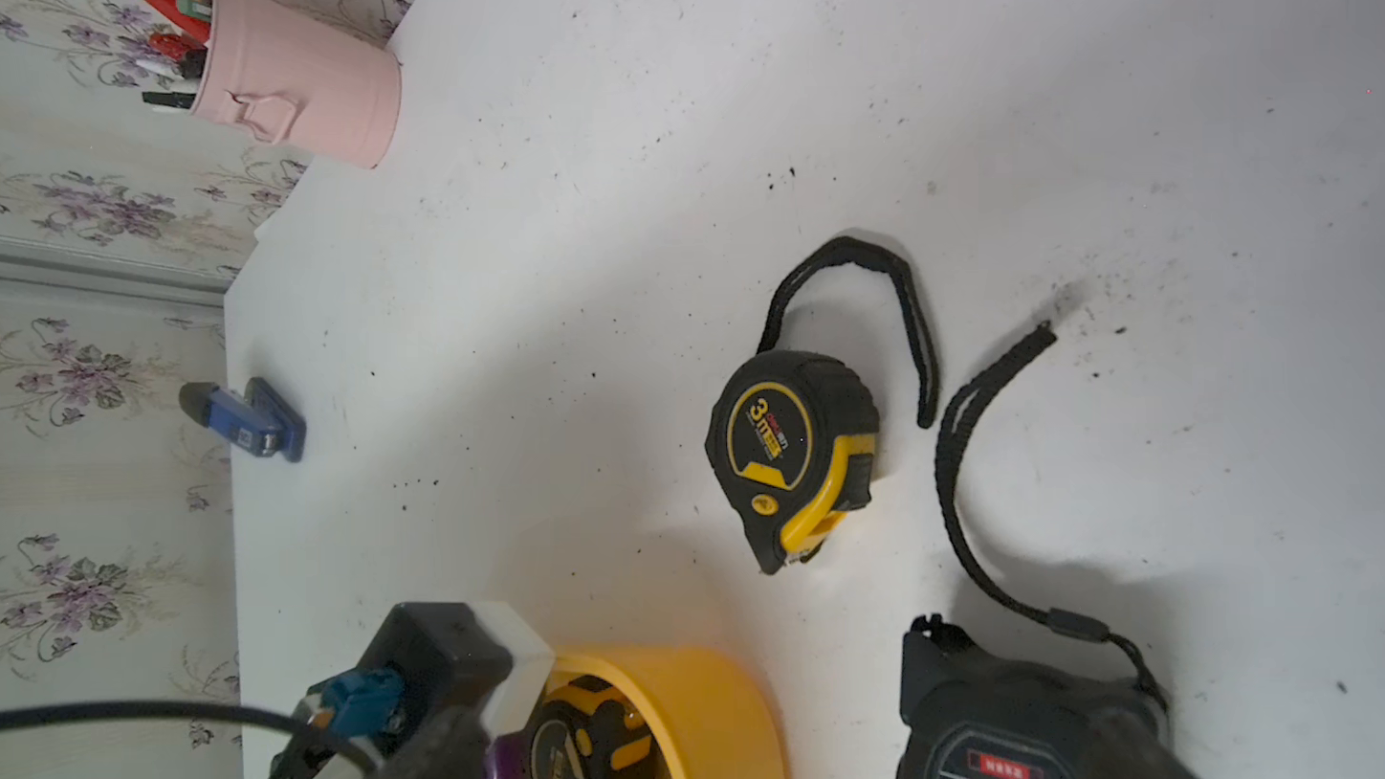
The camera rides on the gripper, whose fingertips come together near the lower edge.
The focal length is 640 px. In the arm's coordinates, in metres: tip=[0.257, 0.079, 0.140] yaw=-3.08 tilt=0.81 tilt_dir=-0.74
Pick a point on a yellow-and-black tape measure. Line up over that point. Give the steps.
Yellow-and-black tape measure: pixel (793, 434)
Where the gripper would land: (1029, 585)
Offset right in the picture: about -0.067 m
Offset up in the picture: about 0.044 m
Picture right, in the arm's axes = (cos(yaw), sin(yaw)) = (cos(-3.08), sin(-3.08)) = (-0.998, -0.062)
Picture up, in the arm's axes = (-sin(yaw), cos(yaw)) = (0.062, -0.998)
Move = offset right * picture right + offset up * picture up = -0.067 * (-0.998, -0.062) + 0.044 * (0.062, -0.998) = (0.070, -0.040) m
Target = tip + move = (0.257, 0.079) + (0.070, -0.040) = (0.327, 0.039) m
Distance to move = sqrt(0.070^2 + (-0.040)^2) = 0.081 m
Lined up before moving (within 0.02 m)? 0.081 >= 0.02, so no
